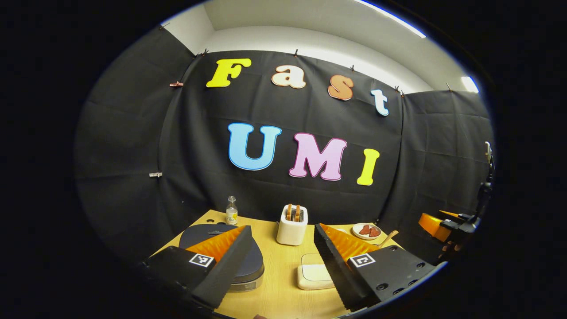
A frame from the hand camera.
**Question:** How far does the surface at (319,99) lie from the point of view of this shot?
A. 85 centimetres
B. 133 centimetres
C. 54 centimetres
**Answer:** A

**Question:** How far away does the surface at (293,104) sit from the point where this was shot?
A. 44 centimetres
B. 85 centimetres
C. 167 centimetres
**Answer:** B

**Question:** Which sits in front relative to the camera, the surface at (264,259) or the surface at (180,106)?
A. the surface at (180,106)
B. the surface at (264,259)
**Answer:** B

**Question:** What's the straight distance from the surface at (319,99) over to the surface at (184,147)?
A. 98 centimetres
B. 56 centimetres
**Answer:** A

